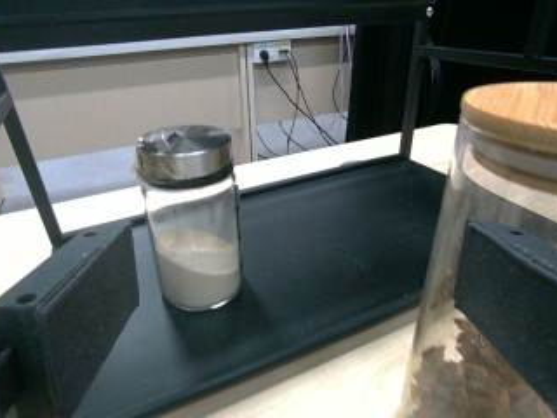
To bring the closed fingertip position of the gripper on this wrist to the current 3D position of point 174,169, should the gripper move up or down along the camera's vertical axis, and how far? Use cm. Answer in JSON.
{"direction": "up", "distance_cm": 2.8}

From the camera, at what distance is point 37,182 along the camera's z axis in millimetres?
287

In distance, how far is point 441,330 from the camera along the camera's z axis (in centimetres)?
13.6

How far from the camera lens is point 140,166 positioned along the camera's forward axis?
0.677 feet

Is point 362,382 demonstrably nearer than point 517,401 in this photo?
No

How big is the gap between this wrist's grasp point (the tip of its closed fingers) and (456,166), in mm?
55

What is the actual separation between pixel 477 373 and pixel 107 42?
0.968 ft

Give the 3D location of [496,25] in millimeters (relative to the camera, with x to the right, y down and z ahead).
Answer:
(647, -545, 1134)

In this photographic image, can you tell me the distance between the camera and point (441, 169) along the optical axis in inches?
18.08

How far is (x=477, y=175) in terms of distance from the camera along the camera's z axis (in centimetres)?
11.1

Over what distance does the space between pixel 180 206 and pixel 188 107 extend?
1.439m

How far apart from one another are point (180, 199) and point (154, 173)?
2.0 centimetres

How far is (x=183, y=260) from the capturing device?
22.4 centimetres

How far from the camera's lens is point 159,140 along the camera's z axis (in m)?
0.211

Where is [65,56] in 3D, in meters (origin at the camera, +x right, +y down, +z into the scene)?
(-0.735, -0.525, 1.268)

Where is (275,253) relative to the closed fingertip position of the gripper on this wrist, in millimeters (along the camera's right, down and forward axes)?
(-8, 28, 186)

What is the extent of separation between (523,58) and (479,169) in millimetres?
271

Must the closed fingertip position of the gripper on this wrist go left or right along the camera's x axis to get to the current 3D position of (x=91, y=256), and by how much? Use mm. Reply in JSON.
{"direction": "left", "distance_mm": 44}

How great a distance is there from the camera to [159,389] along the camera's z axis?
19.6 cm

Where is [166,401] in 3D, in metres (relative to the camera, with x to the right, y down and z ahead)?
(-0.055, 0.094, 0.182)

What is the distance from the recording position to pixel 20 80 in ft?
4.094

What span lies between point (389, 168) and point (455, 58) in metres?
0.130

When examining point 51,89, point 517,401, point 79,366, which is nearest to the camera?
point 79,366

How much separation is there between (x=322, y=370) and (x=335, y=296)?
0.055 metres

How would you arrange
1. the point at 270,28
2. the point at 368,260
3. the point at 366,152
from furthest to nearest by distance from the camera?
1. the point at 366,152
2. the point at 270,28
3. the point at 368,260

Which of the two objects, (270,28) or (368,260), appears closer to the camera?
(368,260)

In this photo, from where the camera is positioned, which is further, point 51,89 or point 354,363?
point 51,89
